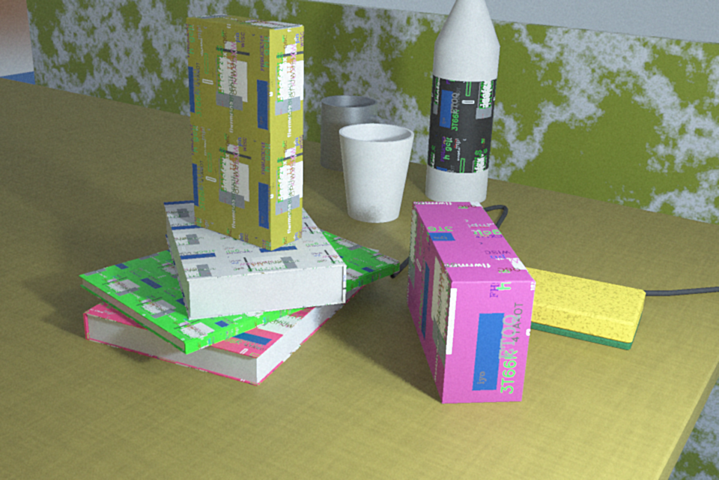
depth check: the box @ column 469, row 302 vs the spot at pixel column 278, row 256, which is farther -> spot at pixel column 278, row 256
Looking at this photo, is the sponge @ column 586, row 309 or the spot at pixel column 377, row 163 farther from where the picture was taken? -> spot at pixel column 377, row 163
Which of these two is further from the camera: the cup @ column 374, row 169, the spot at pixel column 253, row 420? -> cup @ column 374, row 169
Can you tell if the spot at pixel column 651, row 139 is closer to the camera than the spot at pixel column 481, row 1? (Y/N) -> N.
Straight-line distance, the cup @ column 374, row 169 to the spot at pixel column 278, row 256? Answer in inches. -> 10.8
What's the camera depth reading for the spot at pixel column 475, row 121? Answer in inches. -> 39.0
